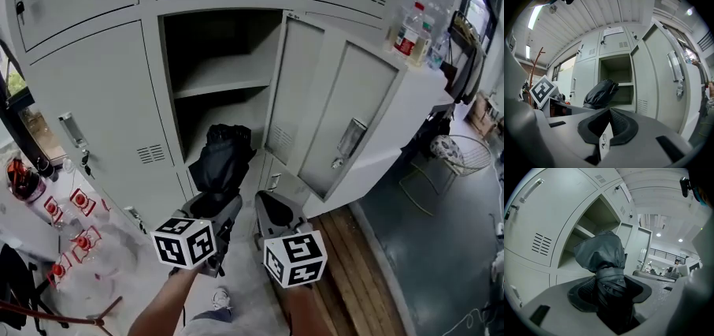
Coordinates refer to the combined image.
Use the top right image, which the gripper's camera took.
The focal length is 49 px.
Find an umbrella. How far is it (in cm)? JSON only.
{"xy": [601, 93], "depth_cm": 14.9}
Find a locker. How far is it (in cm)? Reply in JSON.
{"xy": [617, 76], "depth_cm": 74.0}
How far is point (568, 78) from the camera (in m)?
1.54
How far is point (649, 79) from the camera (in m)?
0.18
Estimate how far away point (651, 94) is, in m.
0.16
